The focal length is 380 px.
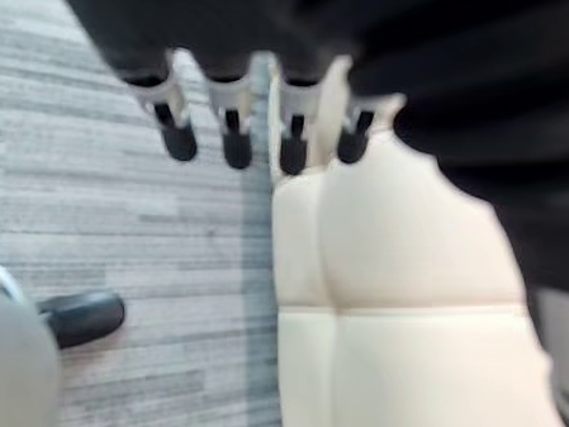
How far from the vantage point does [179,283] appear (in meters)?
0.615

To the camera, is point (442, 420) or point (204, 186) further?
point (204, 186)

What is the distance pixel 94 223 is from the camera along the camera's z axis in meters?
0.570

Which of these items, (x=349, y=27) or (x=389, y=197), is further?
(x=389, y=197)

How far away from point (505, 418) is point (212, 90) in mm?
355

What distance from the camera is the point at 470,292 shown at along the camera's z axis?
0.335 m

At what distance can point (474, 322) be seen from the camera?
0.331 meters

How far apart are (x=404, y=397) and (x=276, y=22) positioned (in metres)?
0.346

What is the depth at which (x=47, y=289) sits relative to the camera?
530 mm

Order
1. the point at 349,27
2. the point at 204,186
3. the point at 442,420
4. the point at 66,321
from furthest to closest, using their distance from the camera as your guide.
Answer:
1. the point at 204,186
2. the point at 66,321
3. the point at 442,420
4. the point at 349,27

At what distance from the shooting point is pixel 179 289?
2.014 feet

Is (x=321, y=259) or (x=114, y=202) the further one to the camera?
(x=114, y=202)

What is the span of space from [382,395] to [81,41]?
646mm

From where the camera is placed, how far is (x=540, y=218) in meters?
0.075

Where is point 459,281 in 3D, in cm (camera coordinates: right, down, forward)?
(15.3, 6.0, 33.7)

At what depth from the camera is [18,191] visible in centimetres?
53.0

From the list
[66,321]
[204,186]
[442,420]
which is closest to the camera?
[442,420]

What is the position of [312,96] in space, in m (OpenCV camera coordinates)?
(0.010, -0.042, 0.139)

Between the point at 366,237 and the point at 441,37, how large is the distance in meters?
0.328

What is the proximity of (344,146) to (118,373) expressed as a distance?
56.1 centimetres

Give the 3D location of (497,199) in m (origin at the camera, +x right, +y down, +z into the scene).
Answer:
(0.041, -0.003, 0.074)

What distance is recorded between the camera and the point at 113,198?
58.6 cm

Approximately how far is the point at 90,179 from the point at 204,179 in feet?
0.574
